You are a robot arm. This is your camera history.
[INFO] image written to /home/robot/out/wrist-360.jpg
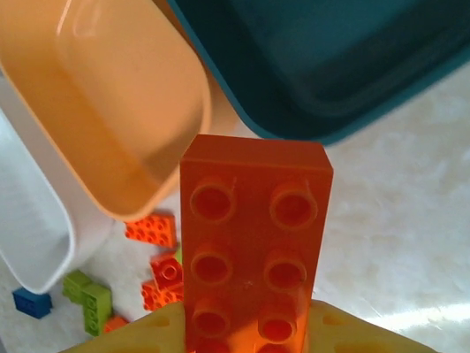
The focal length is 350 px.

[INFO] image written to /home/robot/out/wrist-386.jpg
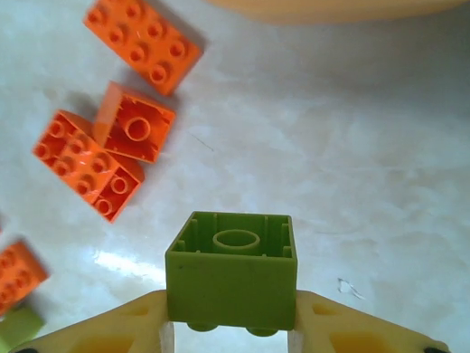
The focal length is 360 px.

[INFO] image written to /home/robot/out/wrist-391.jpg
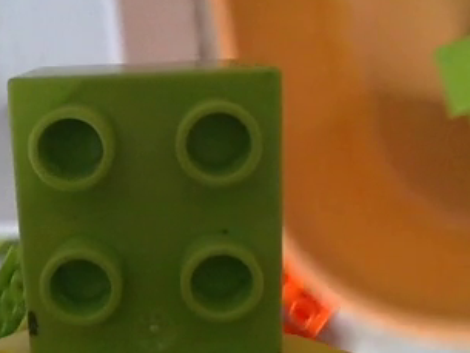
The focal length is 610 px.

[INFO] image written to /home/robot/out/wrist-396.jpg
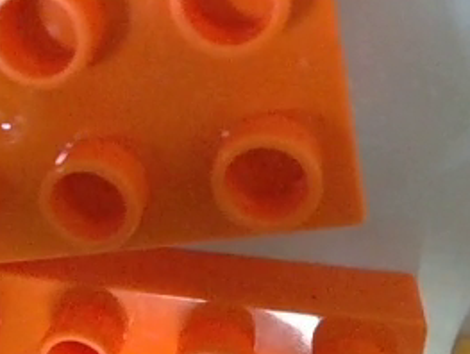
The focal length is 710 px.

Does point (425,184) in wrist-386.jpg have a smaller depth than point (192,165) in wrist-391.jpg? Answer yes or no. no
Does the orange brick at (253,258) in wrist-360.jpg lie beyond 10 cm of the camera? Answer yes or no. no
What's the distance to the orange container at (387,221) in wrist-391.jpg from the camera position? 21 cm
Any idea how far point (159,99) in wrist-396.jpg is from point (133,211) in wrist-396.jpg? 1 cm
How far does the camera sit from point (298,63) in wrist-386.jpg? 19 cm
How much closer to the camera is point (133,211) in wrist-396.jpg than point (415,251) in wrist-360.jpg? 17 cm
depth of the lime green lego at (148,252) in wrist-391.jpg 7 cm
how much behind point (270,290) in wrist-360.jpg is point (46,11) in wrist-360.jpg 26 cm
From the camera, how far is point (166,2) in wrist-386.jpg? 20 cm
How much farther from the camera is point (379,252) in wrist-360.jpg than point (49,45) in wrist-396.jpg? 19 cm
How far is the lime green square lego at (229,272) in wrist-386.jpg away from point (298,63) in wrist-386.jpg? 14 cm
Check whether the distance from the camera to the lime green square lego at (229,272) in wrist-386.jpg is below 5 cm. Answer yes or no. no
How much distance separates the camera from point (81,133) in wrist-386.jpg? 19 cm
